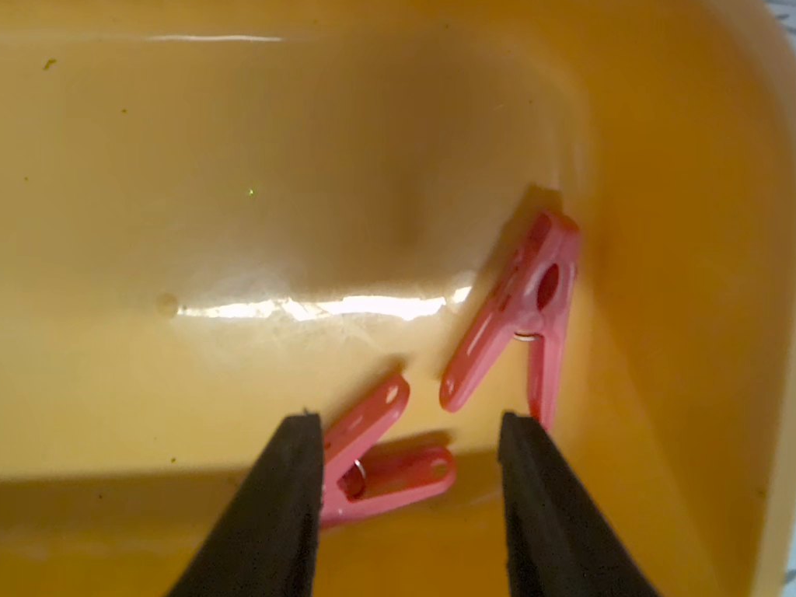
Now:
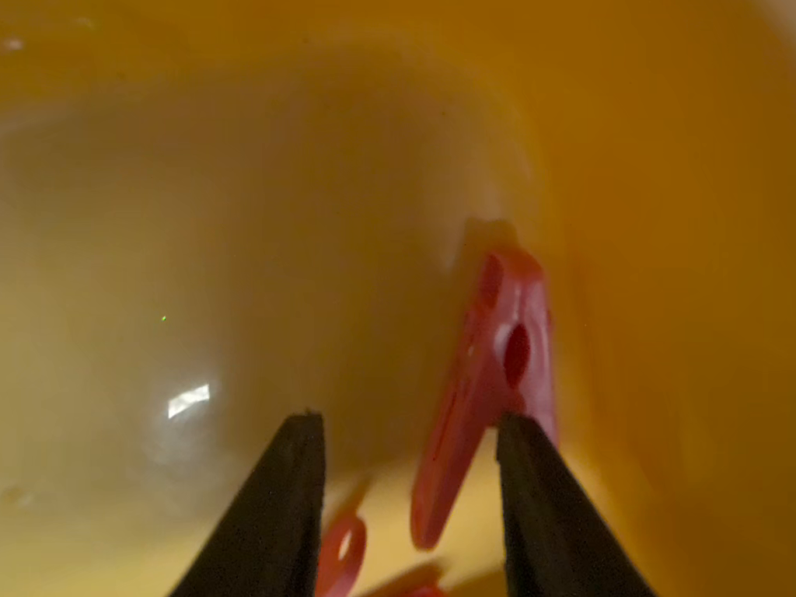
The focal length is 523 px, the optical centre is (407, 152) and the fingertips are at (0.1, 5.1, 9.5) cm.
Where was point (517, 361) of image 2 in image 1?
[547, 289]
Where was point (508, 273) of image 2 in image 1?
[555, 226]
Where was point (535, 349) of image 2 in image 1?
[560, 287]
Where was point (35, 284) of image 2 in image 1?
[217, 152]
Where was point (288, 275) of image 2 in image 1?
[391, 190]
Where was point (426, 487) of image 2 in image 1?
[456, 371]
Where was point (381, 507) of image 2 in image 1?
[422, 373]
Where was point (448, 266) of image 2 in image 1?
[510, 211]
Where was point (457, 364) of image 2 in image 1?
[500, 286]
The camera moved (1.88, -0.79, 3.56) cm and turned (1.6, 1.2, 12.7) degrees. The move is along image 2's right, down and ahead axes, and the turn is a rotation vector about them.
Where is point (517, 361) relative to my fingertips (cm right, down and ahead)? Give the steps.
Match in image 1: (547, 289)
Lens distortion: small
Corrected for the turn = (547, 289) rotated by (-1.6, -1.2, -12.7) degrees = (565, 271)
Shift in y = 271 − 361 = -90 px
Pixels from centre = 271 − 152 = 119 px
Depth = (focal length × move down − pixels from centre × move ahead) ÷ shift = (523 × (-0.79) − 119 × 3.56) ÷ (-90) = (-413.17 − 423.64) ÷ (-90) = -836.81 ÷ (-90) = 9.3 cm
Right of the camera ≈ 2.0 cm
Down from the camera ≈ 3.5 cm
Offset = (right, down, depth) − fingertips = (2.0, 3.5, 9.3) − (0.1, 5.1, 9.5) = (1.9, -1.6, -0.2) cm
If I closed now, would that point be between the fingertips? maybe
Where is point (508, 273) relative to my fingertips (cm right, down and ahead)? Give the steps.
Match in image 1: (555, 226)
Lens distortion: small
Corrected for the turn = (555, 226) rotated by (-1.6, -1.2, -12.7) degrees = (558, 207)
Shift in y = 207 − 273 = -66 px
Pixels from centre = 207 − 152 = 55 px
Depth = (focal length × move down − pixels from centre × move ahead) ÷ shift = (523 × (-0.79) − 55 × 3.56) ÷ (-66) = (-413.17 − 195.8) ÷ (-66) = -608.97 ÷ (-66) = 9.2 cm
Right of the camera = (x − centre x) × depth ÷ focal length = (508 − 407) × 9.2 ÷ 523 = 1.8 cm
Down from the camera = (y − centre y) × depth ÷ focal length = (273 − 152) × 9.2 ÷ 523 = 2.1 cm
Offset = (right, down, depth) − fingertips = (1.8, 2.1, 9.2) − (0.1, 5.1, 9.5) = (1.7, -3.0, -0.3) cm
If I closed now, would that point be between the fingertips? no
